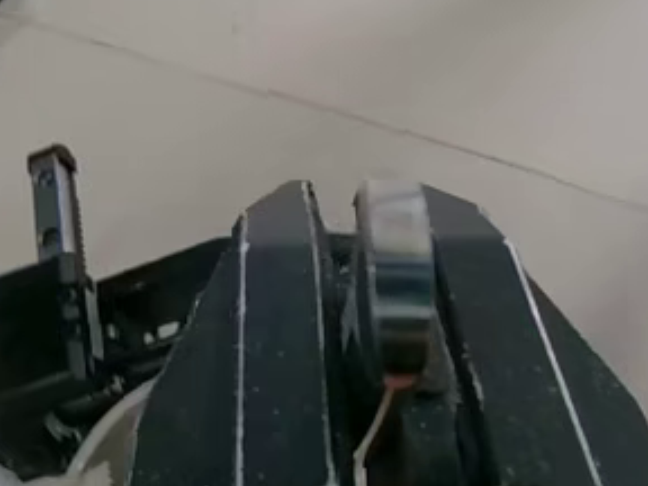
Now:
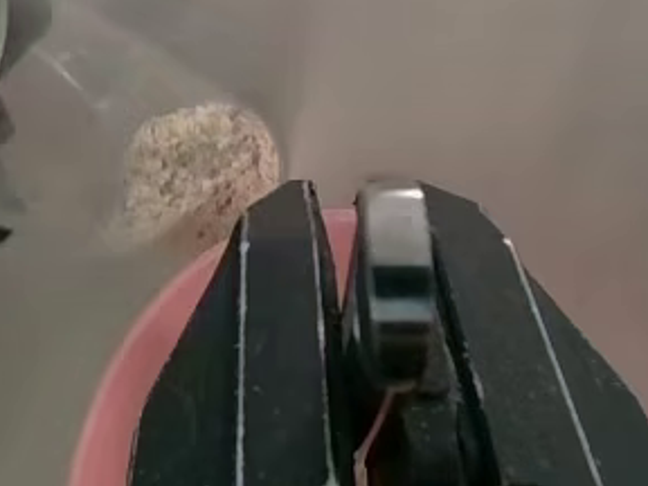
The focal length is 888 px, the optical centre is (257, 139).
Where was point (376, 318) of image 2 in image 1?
on the gripper
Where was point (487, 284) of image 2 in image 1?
on the gripper
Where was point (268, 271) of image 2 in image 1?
on the gripper
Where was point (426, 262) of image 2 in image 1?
on the gripper
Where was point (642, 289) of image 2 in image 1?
out of view
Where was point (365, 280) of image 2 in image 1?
on the gripper
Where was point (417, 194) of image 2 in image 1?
on the gripper
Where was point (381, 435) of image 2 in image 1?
on the gripper
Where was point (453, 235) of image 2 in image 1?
on the gripper
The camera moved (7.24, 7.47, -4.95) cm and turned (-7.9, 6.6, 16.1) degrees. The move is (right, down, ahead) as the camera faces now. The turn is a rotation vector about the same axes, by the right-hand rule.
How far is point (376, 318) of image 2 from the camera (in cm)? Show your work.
In image 1: it moves with the camera, so can't triangulate
Estimated depth ≈ 6.5 cm
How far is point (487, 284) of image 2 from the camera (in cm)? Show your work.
In image 1: it moves with the camera, so can't triangulate
Estimated depth ≈ 7.3 cm
